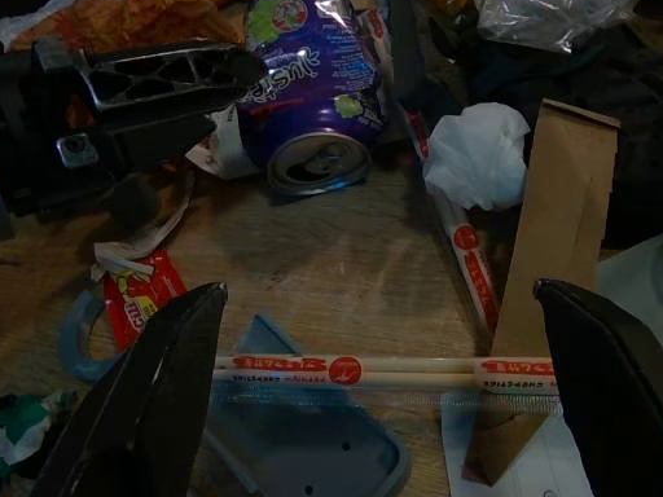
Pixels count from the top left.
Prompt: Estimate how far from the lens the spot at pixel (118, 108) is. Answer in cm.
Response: 17 centimeters

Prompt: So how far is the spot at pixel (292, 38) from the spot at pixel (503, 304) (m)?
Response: 0.15 meters

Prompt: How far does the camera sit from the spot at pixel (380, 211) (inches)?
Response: 9 inches

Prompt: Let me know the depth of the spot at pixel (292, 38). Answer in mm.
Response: 240 millimeters

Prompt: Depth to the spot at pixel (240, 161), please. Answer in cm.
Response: 26 centimeters

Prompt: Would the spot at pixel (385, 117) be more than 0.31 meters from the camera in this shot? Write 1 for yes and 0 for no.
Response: 0

